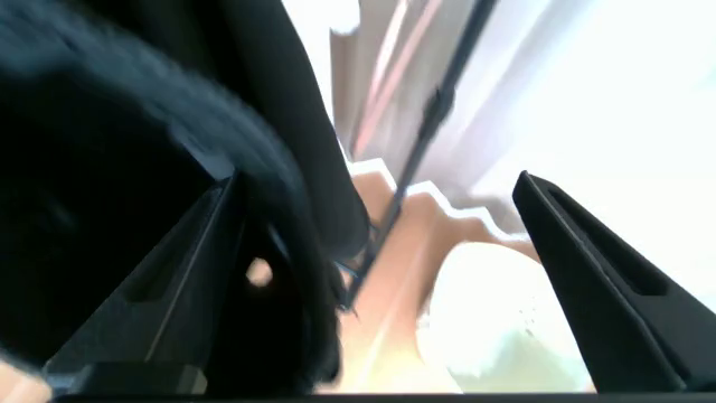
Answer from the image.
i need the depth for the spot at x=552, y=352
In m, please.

0.99 m

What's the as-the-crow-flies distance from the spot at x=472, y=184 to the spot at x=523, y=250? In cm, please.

39 cm

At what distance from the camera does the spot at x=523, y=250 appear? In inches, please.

51 in

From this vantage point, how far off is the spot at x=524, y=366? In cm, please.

104 cm

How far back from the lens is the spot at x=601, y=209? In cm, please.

93 cm

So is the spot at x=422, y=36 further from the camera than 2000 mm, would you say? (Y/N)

N

